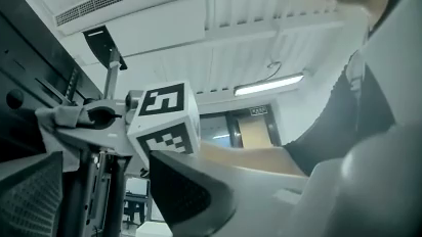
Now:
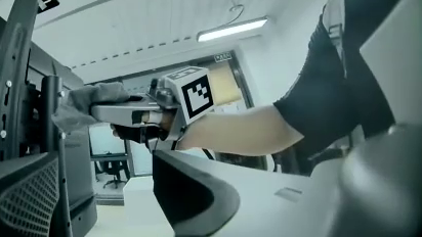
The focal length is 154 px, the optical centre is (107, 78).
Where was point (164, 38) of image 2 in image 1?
[202, 87]
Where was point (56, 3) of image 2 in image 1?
[125, 66]
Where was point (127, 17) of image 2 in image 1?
[169, 66]
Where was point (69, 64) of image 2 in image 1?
hidden
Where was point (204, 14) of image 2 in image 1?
[242, 68]
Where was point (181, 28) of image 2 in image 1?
[220, 80]
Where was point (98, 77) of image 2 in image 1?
hidden
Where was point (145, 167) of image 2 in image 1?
hidden
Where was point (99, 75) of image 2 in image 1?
hidden
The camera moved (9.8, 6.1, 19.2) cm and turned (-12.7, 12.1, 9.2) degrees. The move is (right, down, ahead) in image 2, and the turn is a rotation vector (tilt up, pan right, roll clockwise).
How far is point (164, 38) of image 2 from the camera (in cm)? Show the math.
In image 1: (202, 87)
Lens distortion: too large to triangulate
Depth: about 280.1 cm
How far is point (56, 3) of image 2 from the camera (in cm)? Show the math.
In image 1: (125, 66)
Lens distortion: too large to triangulate
Depth: about 52.2 cm
